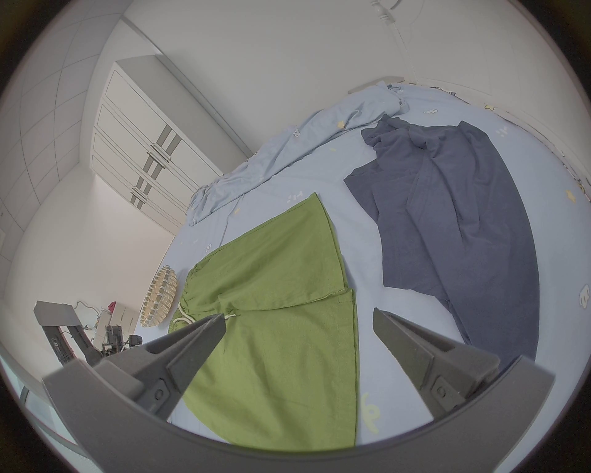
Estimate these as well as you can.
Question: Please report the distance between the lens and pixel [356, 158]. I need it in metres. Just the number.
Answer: 0.394

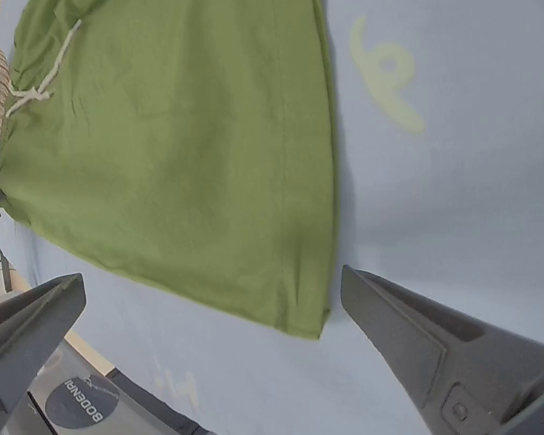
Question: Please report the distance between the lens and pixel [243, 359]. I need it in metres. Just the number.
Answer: 0.161

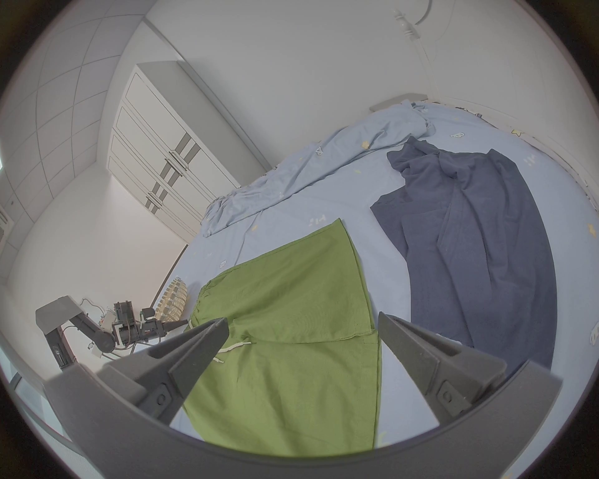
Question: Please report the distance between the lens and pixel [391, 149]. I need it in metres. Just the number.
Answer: 0.467

